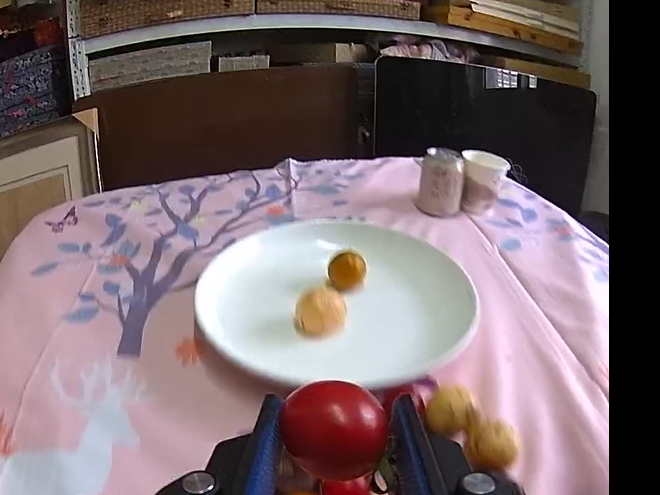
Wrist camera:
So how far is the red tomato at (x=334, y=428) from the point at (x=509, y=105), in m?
1.459
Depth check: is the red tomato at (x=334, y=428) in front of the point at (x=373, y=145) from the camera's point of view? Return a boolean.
True
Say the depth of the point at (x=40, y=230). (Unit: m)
0.563
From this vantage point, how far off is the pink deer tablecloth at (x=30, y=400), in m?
0.273
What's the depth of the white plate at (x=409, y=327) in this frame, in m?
0.354
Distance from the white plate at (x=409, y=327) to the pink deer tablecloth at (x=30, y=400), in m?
0.346
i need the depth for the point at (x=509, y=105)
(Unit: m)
1.246
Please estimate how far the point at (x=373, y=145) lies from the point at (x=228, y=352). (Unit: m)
1.090
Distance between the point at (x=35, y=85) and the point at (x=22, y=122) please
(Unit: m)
0.134
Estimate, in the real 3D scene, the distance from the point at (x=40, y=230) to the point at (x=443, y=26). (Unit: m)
1.330
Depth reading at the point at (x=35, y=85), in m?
1.069
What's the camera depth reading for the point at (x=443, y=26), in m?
1.214
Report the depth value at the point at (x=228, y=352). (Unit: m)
0.287
